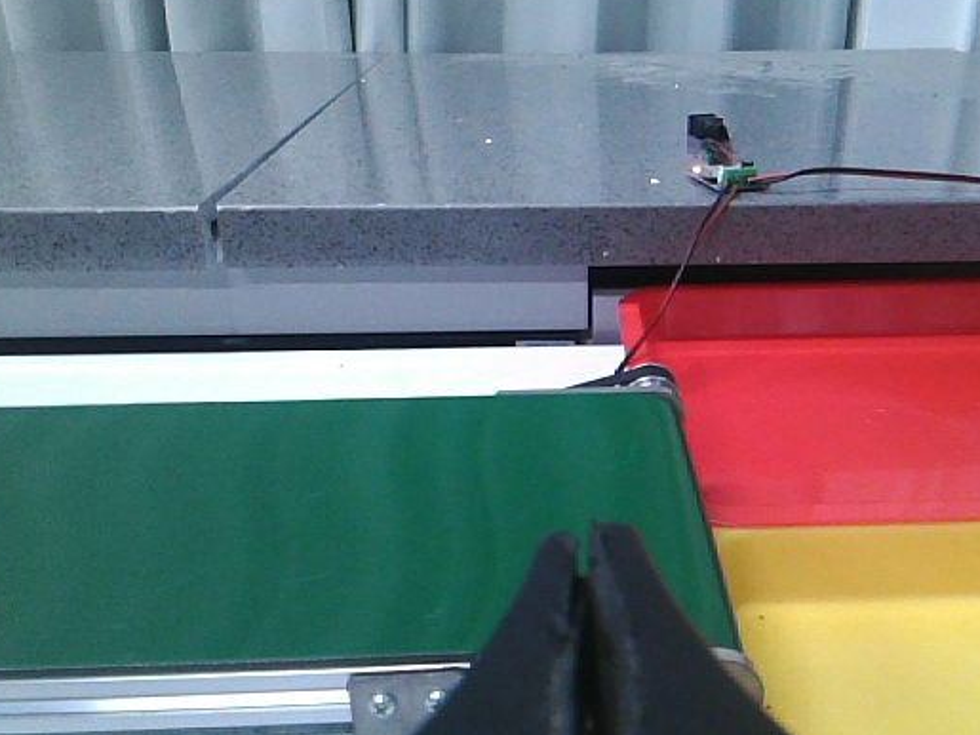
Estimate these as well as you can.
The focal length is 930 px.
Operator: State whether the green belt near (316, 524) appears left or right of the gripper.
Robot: Left.
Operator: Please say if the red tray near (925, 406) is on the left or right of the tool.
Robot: Right.
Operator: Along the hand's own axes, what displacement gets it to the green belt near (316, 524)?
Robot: 89 mm left, 93 mm down, 173 mm forward.
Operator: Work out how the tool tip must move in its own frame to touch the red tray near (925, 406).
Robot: 188 mm right, 139 mm down, 367 mm forward.
